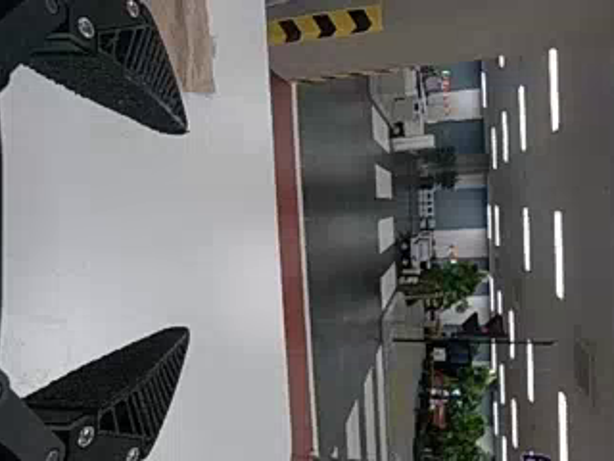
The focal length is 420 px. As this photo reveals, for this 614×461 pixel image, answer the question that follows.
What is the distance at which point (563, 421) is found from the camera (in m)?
5.66

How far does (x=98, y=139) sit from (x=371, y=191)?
236.82 inches

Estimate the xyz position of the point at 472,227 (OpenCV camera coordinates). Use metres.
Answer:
(4.240, -0.073, 10.236)

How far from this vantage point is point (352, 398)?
4453mm

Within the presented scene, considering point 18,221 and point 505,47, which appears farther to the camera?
point 505,47

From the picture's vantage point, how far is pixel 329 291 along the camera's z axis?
3.88 meters

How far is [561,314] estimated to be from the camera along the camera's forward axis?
5807 mm

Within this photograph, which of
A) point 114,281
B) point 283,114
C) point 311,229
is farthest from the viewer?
point 311,229

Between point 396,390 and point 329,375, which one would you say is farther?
point 396,390

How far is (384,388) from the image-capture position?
630.1 cm

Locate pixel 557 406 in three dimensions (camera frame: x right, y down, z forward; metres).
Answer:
(3.956, 2.782, 6.174)

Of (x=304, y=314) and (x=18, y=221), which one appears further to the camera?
(x=304, y=314)

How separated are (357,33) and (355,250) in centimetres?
317.7

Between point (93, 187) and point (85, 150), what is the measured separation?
0.03 meters

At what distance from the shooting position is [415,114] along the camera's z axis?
8580 millimetres

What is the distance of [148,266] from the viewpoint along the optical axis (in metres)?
0.39

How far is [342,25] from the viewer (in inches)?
83.71

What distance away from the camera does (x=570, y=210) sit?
16.876 feet

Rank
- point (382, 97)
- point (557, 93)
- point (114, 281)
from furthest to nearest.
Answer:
point (382, 97) → point (557, 93) → point (114, 281)

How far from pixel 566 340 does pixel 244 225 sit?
21.139 ft

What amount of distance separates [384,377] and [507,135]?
6.13m

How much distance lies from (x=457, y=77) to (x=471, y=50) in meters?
7.79

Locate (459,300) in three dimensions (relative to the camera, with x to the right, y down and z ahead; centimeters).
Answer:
(332.3, 152.3, 875.6)
